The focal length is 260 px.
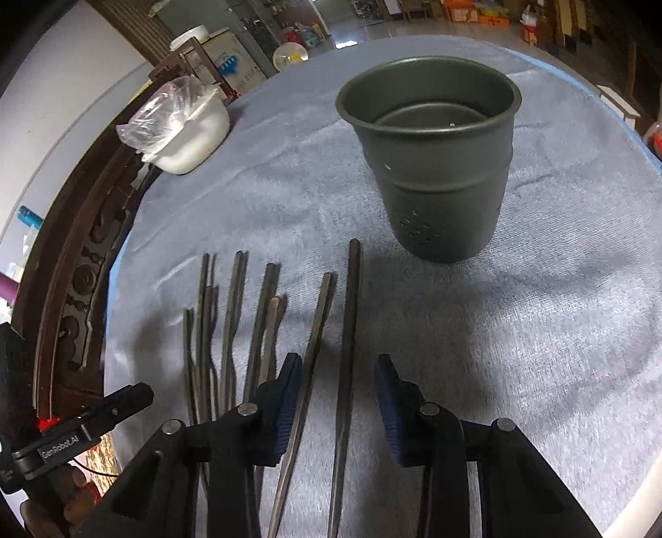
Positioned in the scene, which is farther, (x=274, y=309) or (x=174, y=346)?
(x=174, y=346)

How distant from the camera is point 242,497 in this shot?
0.139 feet

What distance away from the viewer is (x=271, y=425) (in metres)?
0.07

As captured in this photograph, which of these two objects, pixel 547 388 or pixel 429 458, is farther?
pixel 547 388

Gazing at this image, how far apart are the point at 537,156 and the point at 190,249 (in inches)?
14.02

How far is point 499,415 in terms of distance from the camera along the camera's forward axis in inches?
3.89

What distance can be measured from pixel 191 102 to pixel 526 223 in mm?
445

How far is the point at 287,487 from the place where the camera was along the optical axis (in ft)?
0.39

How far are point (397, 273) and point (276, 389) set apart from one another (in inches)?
3.98

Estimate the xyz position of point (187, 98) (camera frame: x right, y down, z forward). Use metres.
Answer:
(-0.220, -0.270, 0.293)

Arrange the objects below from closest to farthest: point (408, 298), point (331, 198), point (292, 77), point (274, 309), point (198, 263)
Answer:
point (408, 298), point (274, 309), point (331, 198), point (198, 263), point (292, 77)

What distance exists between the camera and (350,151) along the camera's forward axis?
229mm

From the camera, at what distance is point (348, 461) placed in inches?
4.61

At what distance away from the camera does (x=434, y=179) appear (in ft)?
0.29

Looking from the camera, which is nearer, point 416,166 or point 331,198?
point 416,166

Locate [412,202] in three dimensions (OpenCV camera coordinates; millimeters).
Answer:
(36, -30, 110)

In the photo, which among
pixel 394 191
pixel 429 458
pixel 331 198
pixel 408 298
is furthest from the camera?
pixel 331 198

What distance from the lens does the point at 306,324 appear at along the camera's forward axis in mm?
167

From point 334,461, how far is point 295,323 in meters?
0.09

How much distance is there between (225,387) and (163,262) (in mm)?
203

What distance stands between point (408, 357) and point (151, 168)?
69.3 centimetres

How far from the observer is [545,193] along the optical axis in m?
0.14

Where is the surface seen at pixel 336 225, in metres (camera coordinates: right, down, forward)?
(0.004, -0.033, 0.194)
